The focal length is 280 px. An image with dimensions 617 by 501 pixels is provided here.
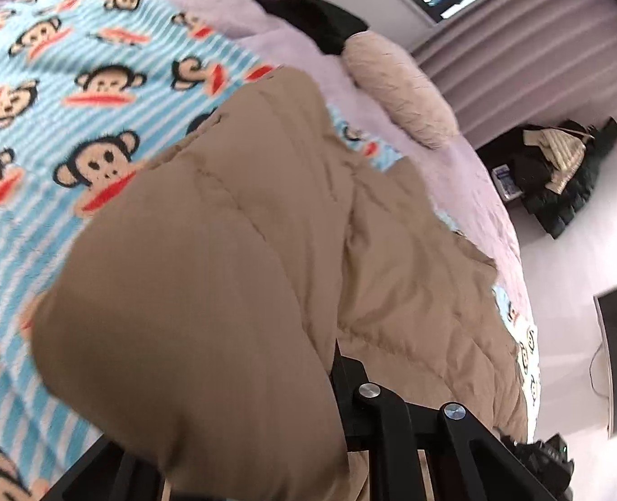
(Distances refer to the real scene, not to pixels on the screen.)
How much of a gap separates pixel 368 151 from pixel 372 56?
303mm

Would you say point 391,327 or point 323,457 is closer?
point 323,457

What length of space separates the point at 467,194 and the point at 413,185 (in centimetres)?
50.5

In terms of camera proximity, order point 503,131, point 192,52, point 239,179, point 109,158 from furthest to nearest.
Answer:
point 503,131, point 192,52, point 109,158, point 239,179

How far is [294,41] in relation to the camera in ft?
1.518

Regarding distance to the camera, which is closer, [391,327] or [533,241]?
[391,327]

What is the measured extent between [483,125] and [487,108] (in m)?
0.121

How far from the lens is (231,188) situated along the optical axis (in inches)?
3.90

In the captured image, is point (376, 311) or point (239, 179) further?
point (376, 311)

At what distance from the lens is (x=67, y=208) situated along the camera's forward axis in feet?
0.441

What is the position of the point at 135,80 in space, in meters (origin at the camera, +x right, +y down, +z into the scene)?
(-0.173, -0.178, 0.204)

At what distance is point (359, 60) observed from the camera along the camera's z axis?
0.497m

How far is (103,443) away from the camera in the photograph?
4.1 centimetres

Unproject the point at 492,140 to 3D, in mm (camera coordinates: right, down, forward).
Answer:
(1234, -752, 1462)

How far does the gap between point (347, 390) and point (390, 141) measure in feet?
1.566

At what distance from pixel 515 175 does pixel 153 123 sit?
180.5 cm

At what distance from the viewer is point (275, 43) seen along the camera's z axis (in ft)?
1.329

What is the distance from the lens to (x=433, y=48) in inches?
45.25

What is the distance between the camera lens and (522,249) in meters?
1.494

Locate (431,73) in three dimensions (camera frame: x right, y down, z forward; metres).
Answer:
(0.726, -1.048, 1.278)

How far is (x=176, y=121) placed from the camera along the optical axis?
0.217m

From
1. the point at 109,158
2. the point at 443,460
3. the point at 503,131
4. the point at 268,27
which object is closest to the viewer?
the point at 443,460
